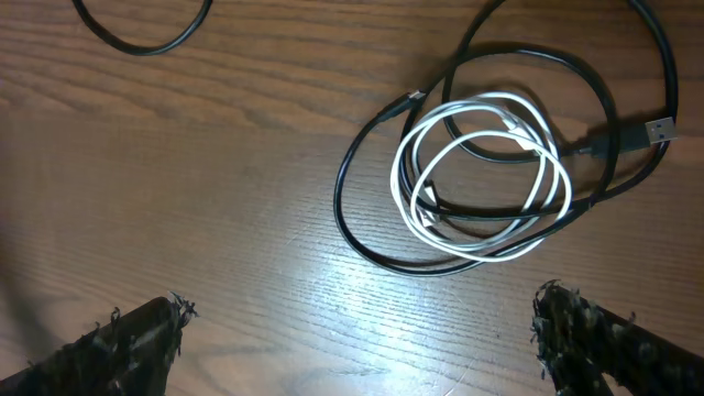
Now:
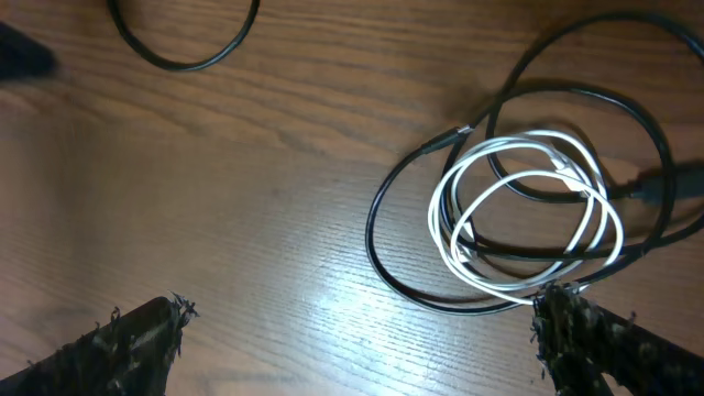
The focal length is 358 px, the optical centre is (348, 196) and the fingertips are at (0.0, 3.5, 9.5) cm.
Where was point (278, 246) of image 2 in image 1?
[253, 222]
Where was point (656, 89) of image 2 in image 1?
[600, 47]
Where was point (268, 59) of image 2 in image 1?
[230, 38]
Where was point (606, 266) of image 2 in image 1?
[557, 221]
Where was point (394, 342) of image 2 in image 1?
[368, 307]
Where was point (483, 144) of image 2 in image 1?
[438, 109]
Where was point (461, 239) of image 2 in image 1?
[424, 203]
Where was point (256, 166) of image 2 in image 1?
[226, 145]
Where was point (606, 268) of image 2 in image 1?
[557, 223]
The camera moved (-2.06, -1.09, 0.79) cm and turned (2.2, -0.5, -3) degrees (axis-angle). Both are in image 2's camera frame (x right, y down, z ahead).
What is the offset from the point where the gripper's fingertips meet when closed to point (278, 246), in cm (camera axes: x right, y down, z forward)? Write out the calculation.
Match in image 1: (253, 222)
Lens distortion: small
Without the rotation = (253, 222) rotated by (-2.2, 0.5, 3) degrees = (254, 231)
Parallax in x = 254 − 278 = -24 px
Pixels from centre = 254 − 348 = -94 px
Depth = (focal length × move right − pixels from centre × move ahead) ÷ parallax = (358 × (-2.06) − (-94) × 0.79) ÷ (-24) = (-737.48 − (-74.26)) ÷ (-24) = -663.22 ÷ (-24) = 27.6 cm
Right of the camera = (x − centre x) × depth ÷ focal length = (278 − 348) × 27.6 ÷ 358 = -5.4 cm
Down from the camera = (y − centre y) × depth ÷ focal length = (246 − 196) × 27.6 ÷ 358 = 3.9 cm
Offset = (right, down, depth) − fingertips = (-5.4, 3.9, 27.6) − (0.0, 3.5, 9.5) = (-5.4, 0.4, 18.1) cm
Between the fingers? no
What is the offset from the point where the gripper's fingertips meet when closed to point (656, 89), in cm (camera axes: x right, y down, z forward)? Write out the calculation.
Match in image 1: (600, 47)
Lens distortion: small
Without the rotation = (600, 47) rotated by (-2.2, 0.5, 3) degrees = (608, 75)
Parallax in x = 608 − 656 = -48 px
Pixels from centre = 608 − 348 = 260 px
Depth = (focal length × move right − pixels from centre × move ahead) ÷ parallax = (358 × (-2.06) − 260 × 0.79) ÷ (-48) = (-737.48 − 205.4) ÷ (-48) = -942.88 ÷ (-48) = 19.6 cm
Right of the camera ≈ 17.1 cm
Down from the camera ≈ -5.9 cm
Offset = (right, down, depth) − fingertips = (17.1, -5.9, 19.6) − (0.0, 3.5, 9.5) = (17.1, -9.4, 10.1) cm
Between the fingers? no
